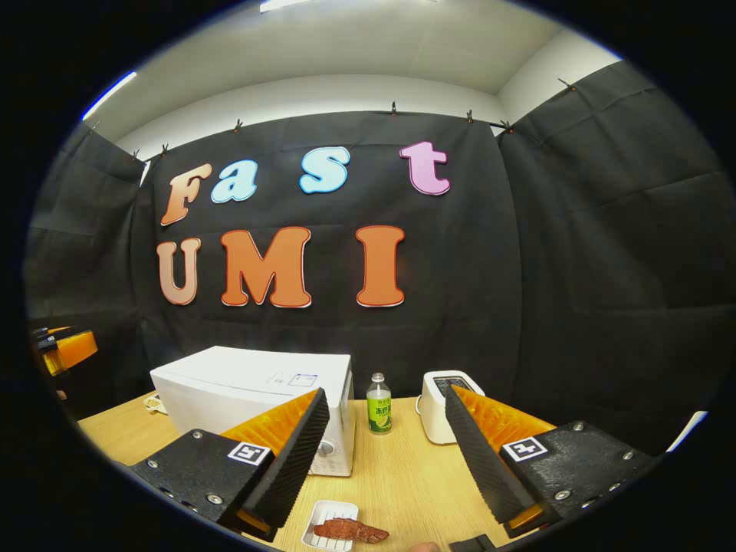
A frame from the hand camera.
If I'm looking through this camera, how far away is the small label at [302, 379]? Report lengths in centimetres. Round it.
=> 40 centimetres
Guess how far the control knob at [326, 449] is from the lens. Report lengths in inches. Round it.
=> 12 inches
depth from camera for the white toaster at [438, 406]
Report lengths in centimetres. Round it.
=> 42 centimetres
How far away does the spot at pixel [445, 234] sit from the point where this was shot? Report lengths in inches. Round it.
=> 32 inches
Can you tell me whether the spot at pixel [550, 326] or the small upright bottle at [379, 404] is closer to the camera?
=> The small upright bottle at [379, 404]
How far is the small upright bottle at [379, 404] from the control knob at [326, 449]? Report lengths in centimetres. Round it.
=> 20 centimetres
